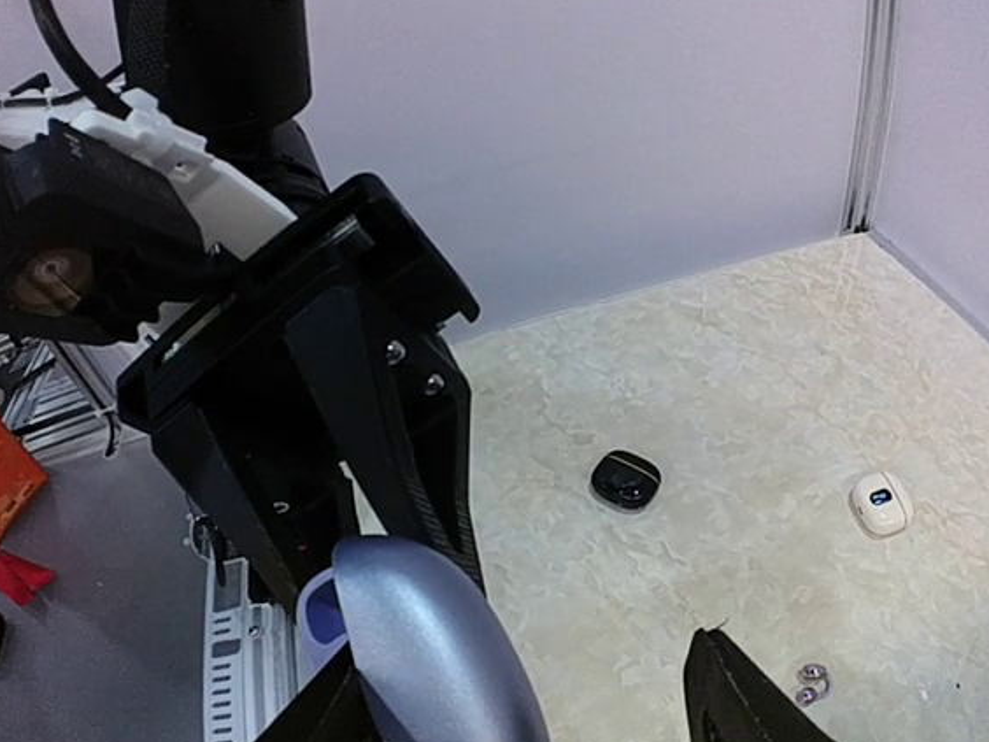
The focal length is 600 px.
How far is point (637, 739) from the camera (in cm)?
33.3
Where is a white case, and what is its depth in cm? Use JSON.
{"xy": [879, 504], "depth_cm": 40.4}
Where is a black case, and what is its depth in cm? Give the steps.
Pixel: (625, 479)
Edge pixels: (596, 466), (654, 495)
Apparent span = sqrt((654 - 596)^2 + (495 - 466)^2) = 65 px
Physical span ≈ 5.3 cm
Distance = focal length * physical span / apparent span = 600 * 5.3 / 65 = 48.9 cm
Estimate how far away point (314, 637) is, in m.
0.104
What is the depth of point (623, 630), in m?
0.394
